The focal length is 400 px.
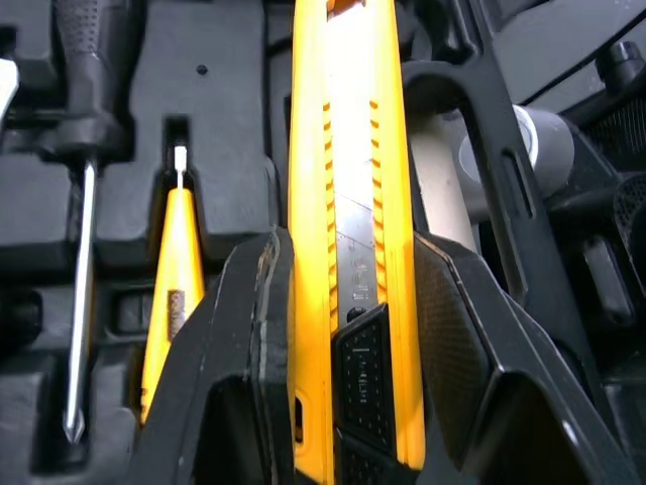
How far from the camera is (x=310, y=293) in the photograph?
92 millimetres

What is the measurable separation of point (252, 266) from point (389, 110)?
0.194 feet

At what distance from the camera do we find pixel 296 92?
0.353 ft

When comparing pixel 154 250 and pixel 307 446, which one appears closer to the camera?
pixel 307 446

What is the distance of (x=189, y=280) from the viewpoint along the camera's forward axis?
0.113 metres

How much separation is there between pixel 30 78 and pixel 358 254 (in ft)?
0.395

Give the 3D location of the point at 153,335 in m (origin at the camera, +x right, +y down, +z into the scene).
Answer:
(-0.046, 0.026, 0.107)

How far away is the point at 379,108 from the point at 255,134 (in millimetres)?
41

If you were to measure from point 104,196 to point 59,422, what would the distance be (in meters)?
0.061

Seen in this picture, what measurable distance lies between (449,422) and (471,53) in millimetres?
127

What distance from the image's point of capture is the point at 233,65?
13.3cm

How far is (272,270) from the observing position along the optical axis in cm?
7.8

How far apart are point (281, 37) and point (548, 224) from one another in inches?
4.87

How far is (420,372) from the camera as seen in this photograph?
90 millimetres

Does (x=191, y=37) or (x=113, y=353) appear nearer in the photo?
(x=113, y=353)

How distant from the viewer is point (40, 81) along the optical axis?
127 millimetres

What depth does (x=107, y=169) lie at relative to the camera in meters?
0.118

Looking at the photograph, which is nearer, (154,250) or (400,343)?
(400,343)

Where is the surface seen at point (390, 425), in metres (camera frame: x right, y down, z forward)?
(0.015, 0.041, 0.087)

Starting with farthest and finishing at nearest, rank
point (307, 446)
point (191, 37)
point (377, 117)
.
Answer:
point (191, 37) → point (377, 117) → point (307, 446)

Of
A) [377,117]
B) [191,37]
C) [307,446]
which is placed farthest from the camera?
[191,37]

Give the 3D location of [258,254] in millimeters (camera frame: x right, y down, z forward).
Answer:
(-14, 3, 83)

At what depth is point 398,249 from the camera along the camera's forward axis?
0.096 meters
